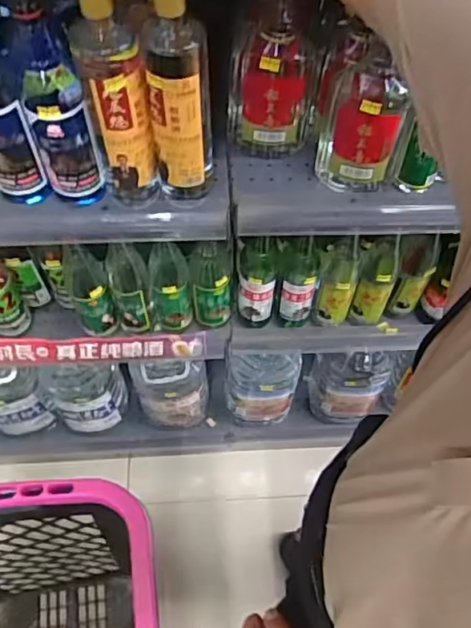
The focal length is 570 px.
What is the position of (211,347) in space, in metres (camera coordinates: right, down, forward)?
(-0.042, 0.060, 1.023)

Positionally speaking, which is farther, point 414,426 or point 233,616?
point 233,616

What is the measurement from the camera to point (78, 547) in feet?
2.687

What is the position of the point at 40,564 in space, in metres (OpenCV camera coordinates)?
(-0.302, 0.387, 0.867)

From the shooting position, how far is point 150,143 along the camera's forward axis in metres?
0.659

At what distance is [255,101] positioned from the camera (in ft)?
2.268

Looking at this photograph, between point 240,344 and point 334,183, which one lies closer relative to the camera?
point 334,183

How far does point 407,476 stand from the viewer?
34.3cm

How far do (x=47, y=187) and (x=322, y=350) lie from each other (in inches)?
21.60

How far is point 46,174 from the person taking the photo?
0.701 m

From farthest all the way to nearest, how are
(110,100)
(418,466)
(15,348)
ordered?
1. (15,348)
2. (110,100)
3. (418,466)

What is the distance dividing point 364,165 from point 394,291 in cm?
32.6

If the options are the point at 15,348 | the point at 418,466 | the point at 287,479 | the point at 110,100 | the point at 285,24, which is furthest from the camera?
the point at 287,479

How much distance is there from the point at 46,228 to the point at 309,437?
81.9cm

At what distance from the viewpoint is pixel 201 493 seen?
152.7cm

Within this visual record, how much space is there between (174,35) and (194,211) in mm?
219

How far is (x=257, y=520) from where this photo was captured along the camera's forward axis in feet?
4.424

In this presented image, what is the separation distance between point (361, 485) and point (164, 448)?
0.975 m

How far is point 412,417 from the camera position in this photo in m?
0.367

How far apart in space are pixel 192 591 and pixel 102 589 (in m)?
0.328

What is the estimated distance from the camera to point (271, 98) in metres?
0.689

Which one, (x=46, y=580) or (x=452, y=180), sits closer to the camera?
(x=452, y=180)

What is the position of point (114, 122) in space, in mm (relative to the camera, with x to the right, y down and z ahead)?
(-125, -197, 613)
